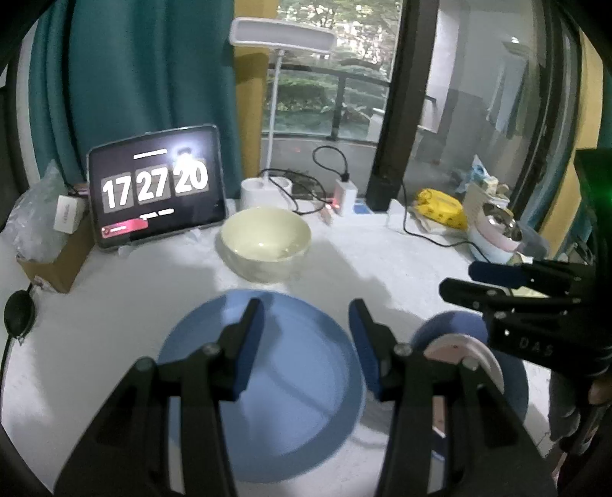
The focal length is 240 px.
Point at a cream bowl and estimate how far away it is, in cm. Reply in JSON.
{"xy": [264, 242], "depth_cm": 36.4}
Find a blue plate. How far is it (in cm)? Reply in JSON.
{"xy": [300, 404], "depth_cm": 19.2}
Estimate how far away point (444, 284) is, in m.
0.148
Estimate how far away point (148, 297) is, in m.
0.260
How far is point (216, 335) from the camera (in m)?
0.226
